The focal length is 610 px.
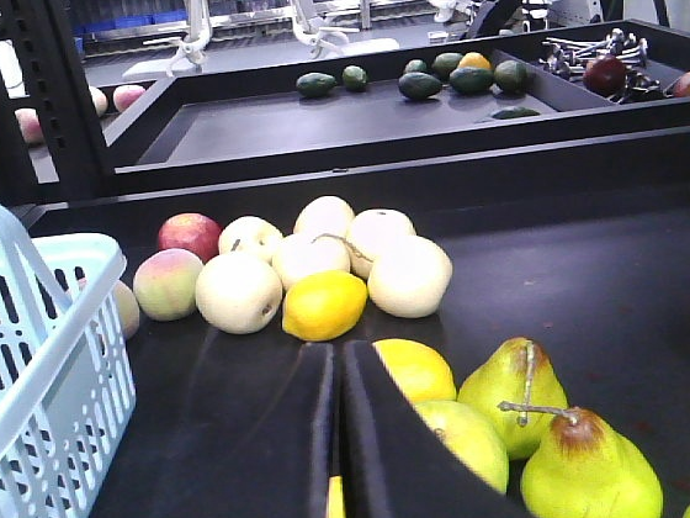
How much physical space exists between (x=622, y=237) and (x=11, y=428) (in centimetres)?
64.6

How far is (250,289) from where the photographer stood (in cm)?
59.5

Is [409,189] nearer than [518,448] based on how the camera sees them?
No

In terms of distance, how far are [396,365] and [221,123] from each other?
1032mm

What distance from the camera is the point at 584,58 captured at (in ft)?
4.629

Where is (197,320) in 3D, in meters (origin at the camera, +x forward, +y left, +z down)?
(0.664, 0.160, 0.066)

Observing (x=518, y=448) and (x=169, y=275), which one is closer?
(x=518, y=448)

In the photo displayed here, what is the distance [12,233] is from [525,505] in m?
0.355

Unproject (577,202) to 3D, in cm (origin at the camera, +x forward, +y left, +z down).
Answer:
(81.5, -30.7, -7.5)

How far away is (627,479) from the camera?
35.3cm

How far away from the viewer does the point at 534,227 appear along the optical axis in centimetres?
76.5

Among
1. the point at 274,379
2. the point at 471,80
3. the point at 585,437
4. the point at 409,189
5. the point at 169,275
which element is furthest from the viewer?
the point at 471,80

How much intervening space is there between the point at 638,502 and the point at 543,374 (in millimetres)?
94

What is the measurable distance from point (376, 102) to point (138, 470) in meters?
1.073

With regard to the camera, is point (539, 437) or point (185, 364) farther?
point (185, 364)

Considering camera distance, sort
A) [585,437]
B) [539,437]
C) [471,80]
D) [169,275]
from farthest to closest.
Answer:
[471,80] > [169,275] > [539,437] > [585,437]

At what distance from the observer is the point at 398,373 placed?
18.21 inches

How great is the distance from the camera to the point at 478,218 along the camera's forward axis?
31.68 inches

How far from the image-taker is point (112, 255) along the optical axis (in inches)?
18.44

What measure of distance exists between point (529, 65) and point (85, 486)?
47.31 inches

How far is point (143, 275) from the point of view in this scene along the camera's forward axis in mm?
646

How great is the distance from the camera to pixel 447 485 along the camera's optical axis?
7.2cm

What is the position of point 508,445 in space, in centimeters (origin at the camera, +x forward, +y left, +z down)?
(42.0, -11.0, 12.6)
